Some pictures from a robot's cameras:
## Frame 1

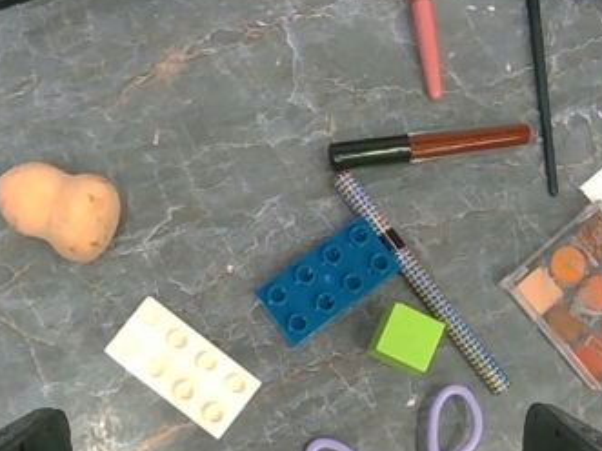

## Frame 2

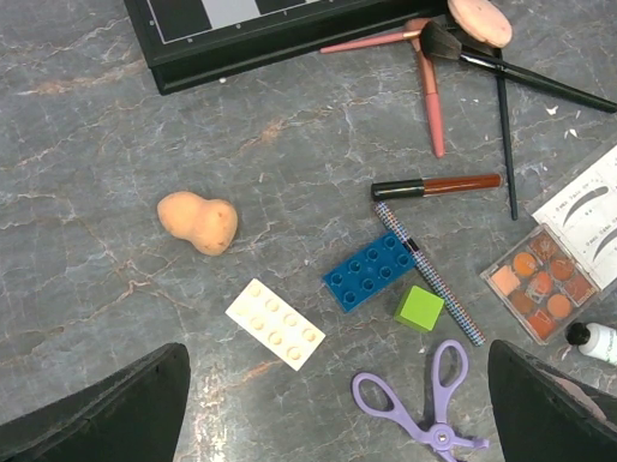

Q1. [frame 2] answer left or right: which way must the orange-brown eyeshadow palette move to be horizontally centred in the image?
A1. Left

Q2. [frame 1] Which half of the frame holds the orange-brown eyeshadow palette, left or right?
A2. Right

